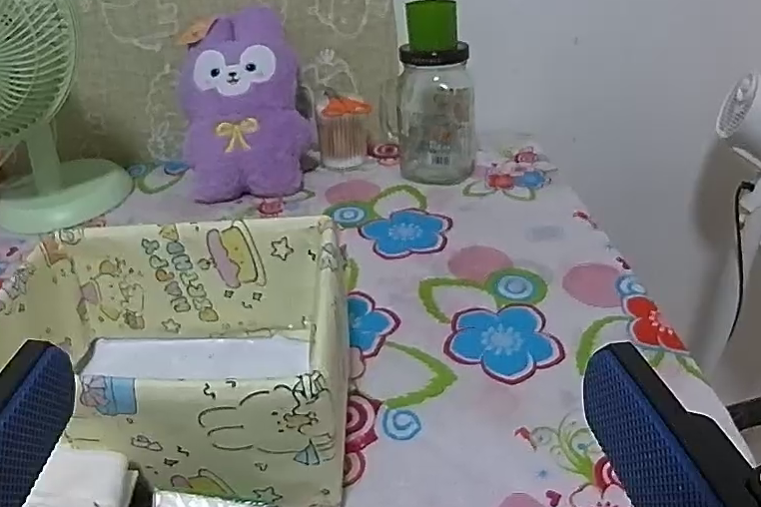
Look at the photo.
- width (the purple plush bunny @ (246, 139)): 12.1 centimetres.
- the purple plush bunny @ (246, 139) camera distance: 63.2 centimetres.
